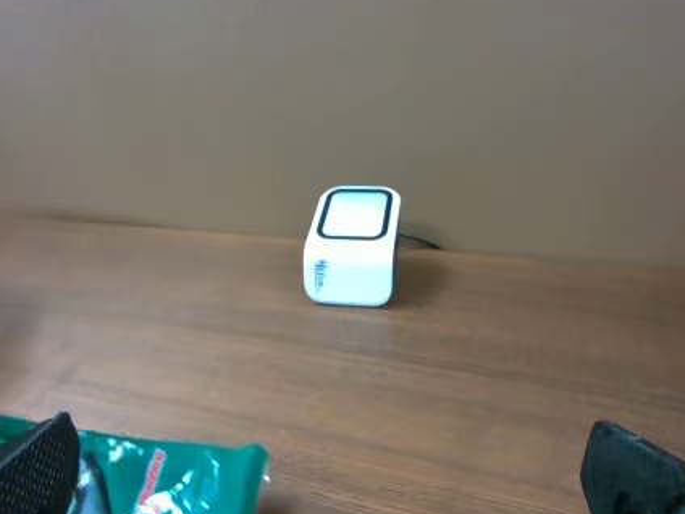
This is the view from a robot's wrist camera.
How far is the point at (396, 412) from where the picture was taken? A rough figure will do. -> ~38cm.
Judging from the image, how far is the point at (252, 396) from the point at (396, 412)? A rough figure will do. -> ~11cm.
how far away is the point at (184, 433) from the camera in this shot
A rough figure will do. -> ~37cm.
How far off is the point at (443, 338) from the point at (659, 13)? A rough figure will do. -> ~36cm.
